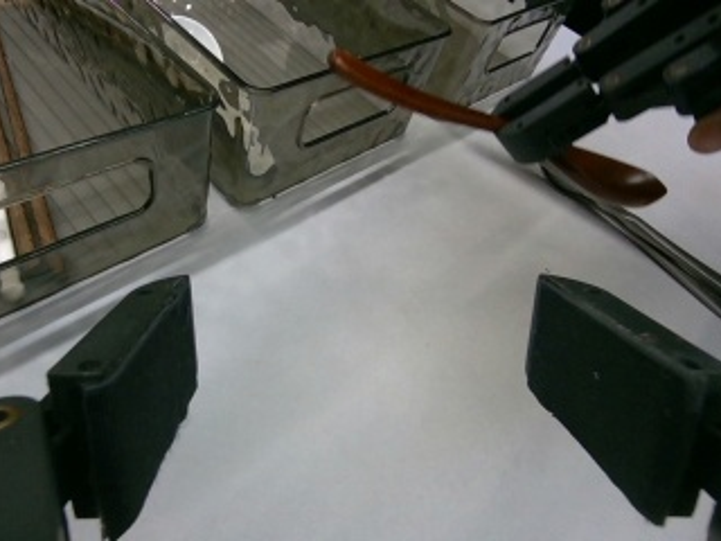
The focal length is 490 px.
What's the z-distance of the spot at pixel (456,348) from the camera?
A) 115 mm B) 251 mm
B
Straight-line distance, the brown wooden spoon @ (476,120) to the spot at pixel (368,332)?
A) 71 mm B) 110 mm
B
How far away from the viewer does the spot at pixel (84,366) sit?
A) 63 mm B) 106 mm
A
